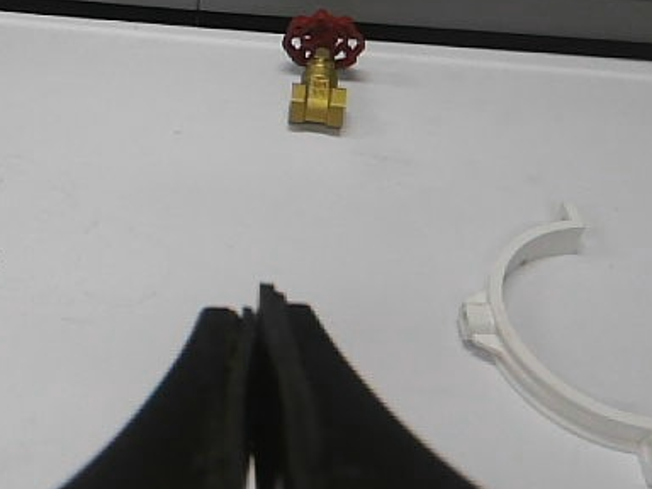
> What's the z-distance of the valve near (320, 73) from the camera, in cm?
Depth: 50.6 centimetres.
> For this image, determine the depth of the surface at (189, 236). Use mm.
Its depth is about 438 millimetres.
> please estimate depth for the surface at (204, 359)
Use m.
0.106 metres from the camera.
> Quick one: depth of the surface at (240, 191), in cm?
Approximately 46.6 centimetres.
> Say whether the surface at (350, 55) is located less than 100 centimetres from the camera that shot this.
yes
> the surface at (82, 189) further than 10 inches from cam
yes
